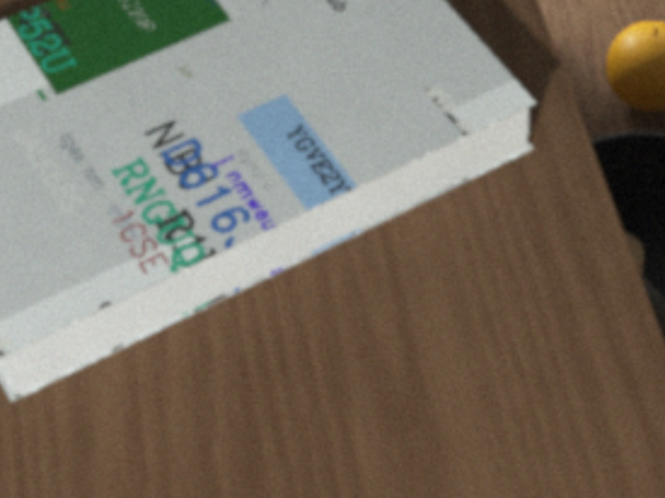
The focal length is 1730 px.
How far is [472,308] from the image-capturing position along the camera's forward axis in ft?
2.07

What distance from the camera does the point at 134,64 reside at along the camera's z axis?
681mm

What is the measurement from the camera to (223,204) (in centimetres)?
63.5

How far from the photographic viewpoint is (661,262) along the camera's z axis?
134.9 centimetres

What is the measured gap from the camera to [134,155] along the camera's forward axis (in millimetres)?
652
